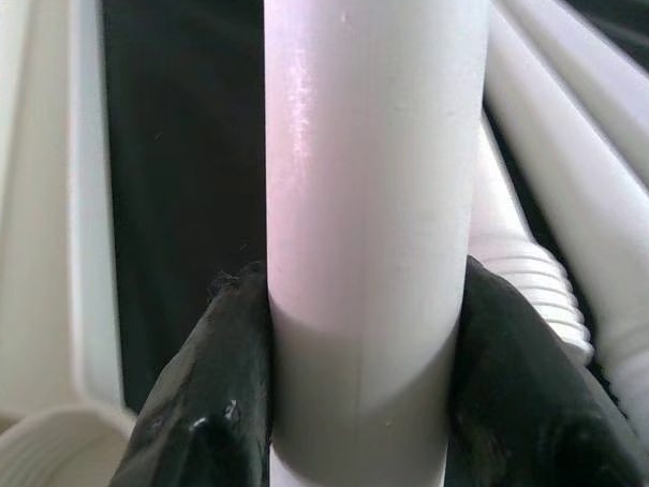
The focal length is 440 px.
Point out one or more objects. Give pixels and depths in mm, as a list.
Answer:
- leg (367,202): 62 mm

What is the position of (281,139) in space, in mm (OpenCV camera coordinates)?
(-7, -16, 67)

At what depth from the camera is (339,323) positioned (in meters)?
0.066

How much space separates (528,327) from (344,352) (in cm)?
2.8

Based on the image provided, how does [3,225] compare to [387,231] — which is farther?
[3,225]

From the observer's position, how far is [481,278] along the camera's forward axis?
7.7 cm

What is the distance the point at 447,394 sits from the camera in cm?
7.4

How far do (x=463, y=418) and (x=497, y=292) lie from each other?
0.070 feet

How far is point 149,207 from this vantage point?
0.251m

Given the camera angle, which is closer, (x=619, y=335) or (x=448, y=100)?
(x=448, y=100)

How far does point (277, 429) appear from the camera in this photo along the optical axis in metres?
0.078

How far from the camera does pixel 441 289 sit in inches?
2.64

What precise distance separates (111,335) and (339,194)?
0.163 metres

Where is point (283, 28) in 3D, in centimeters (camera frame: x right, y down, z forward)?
(-0.6, -3.2, 6.4)

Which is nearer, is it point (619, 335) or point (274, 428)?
point (274, 428)

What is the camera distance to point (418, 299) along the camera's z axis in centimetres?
6.5

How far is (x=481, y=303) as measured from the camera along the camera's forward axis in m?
0.072

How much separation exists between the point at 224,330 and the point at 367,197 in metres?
0.030
